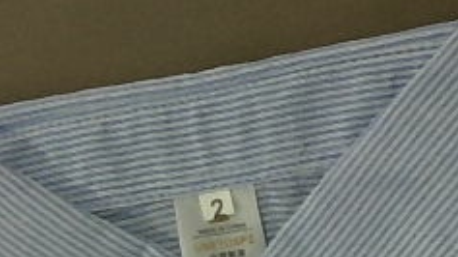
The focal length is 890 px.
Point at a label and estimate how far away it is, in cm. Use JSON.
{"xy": [219, 221], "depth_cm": 27.1}
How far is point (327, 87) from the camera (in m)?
0.268
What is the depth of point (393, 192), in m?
0.263
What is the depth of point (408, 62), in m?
0.265
